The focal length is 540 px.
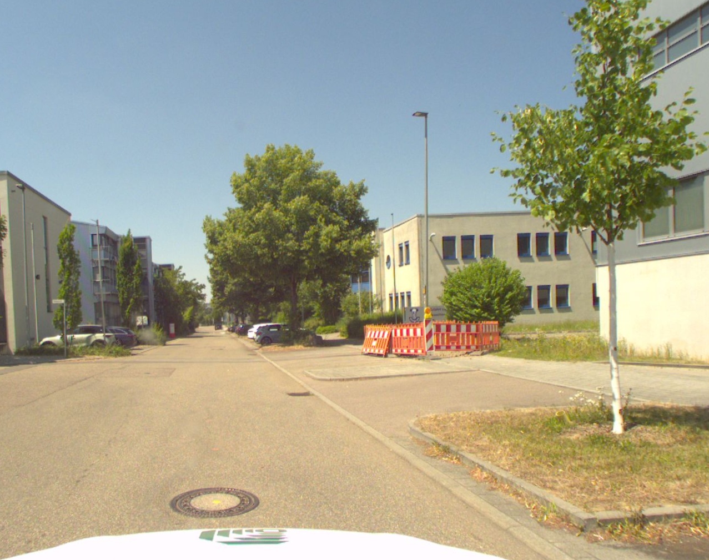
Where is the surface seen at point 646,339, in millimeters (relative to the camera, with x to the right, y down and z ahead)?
(9437, 2090, 20699)

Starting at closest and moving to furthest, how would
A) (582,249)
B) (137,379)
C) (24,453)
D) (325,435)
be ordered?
(24,453) < (325,435) < (137,379) < (582,249)

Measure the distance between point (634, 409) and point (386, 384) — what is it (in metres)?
5.48

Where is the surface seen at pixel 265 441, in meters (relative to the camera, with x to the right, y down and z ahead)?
(-1.20, 2.11, 6.91)

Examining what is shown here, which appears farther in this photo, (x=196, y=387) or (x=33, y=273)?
(x=33, y=273)

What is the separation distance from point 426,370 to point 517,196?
8.76m

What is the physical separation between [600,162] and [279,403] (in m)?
6.72

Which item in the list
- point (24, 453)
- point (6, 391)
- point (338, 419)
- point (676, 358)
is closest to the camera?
point (24, 453)

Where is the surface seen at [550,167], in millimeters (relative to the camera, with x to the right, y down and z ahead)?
(2119, -1238, 6950)

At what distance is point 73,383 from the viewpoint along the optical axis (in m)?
13.6

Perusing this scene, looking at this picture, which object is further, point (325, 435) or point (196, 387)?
point (196, 387)

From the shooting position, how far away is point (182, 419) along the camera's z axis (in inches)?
327

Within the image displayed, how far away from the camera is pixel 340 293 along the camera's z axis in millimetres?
40995

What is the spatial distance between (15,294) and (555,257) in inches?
1315

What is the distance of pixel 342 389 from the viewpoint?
12.3 m

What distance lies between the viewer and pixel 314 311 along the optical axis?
54.7 m

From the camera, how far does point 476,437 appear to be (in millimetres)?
6613

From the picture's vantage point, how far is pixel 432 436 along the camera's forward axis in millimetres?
6647

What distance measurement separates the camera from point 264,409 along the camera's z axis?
9.57 m

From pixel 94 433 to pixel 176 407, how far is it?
268cm

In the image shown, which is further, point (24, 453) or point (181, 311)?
point (181, 311)

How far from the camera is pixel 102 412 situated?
8794 millimetres

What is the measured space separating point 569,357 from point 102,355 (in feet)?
65.2
